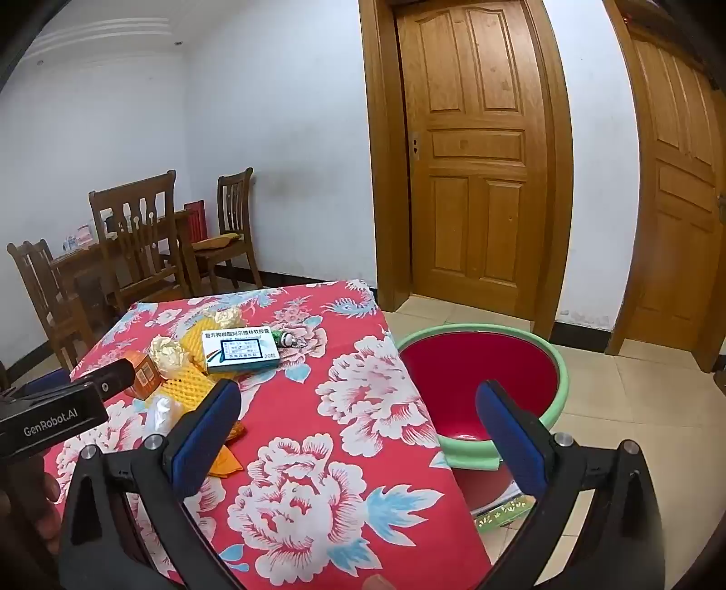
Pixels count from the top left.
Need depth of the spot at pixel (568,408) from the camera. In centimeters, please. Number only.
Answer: 79.7
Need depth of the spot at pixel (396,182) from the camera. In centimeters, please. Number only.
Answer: 142.6
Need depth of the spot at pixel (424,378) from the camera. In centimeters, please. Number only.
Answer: 44.7
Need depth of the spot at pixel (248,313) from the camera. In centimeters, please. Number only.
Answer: 46.7
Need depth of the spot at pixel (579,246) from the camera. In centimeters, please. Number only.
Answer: 95.0
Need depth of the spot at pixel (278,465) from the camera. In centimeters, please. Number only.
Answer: 19.8
